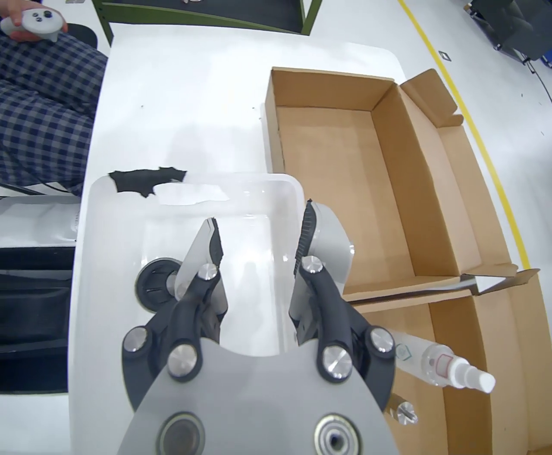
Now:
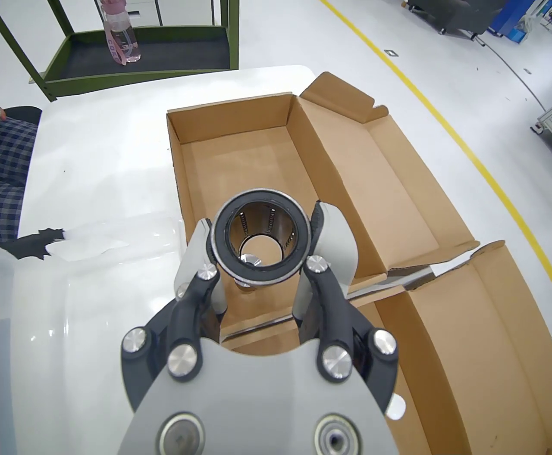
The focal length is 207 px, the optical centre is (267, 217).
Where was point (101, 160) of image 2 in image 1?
[183, 103]
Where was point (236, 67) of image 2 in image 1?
[308, 33]
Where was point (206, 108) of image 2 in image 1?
[310, 74]
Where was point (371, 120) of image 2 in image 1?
[445, 127]
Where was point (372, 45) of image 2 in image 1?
[428, 43]
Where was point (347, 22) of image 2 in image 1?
[407, 11]
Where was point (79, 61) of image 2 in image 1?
out of view
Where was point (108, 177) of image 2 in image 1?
[190, 124]
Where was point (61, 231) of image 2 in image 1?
[184, 172]
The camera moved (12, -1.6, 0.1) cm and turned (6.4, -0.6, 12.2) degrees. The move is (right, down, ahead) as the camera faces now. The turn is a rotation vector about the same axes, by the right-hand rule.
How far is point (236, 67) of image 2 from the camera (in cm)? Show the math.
In image 1: (308, 33)
Lens distortion: too large to triangulate
Depth: about 67.4 cm
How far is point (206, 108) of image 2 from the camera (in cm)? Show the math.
In image 1: (310, 74)
Lens distortion: small
With the camera's turn undone = (310, 74) rotated by (-6.4, 0.6, -12.2) degrees = (282, 100)
Disparity in x = 282 - 206 = 76 px
Pixels from centre = 282 - 267 = 15 px
Depth = (focal length * move right - pixels from centre * move ahead) / disparity = (207 * 12 - 15 * 0.1) / 76 = (2484 - 1.5) / 76 = 2482.5 / 76 = 32.7 cm
